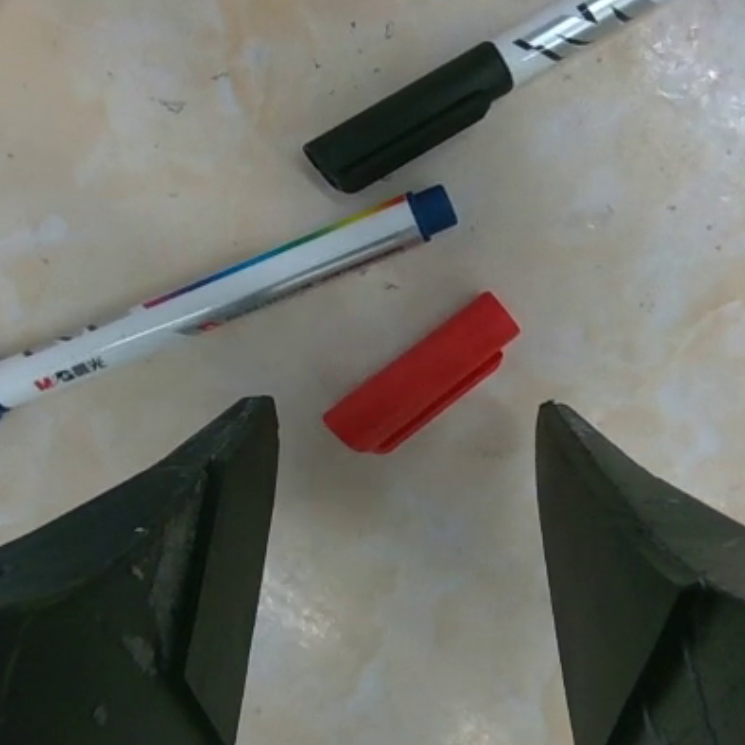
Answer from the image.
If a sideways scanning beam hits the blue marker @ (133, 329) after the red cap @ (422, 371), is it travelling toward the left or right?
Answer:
Left
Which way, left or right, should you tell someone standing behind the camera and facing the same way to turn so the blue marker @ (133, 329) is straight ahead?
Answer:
Left
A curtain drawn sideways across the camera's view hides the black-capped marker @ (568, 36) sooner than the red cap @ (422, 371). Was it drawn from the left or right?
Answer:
Right
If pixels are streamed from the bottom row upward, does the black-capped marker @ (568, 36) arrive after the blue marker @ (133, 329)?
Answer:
Yes
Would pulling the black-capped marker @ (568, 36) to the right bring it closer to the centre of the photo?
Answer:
No
